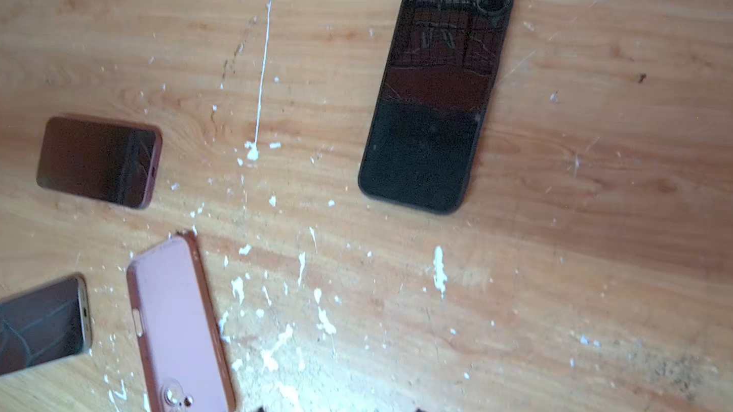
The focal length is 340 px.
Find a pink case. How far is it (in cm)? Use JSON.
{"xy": [179, 334], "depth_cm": 29.1}
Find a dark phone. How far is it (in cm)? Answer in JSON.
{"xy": [438, 95], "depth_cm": 23.5}
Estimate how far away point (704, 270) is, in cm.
19.0
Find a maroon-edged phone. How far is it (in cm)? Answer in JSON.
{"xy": [98, 162], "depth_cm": 32.8}
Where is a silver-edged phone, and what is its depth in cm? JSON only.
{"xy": [33, 326], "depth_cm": 33.9}
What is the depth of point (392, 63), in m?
0.246
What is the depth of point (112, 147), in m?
0.325
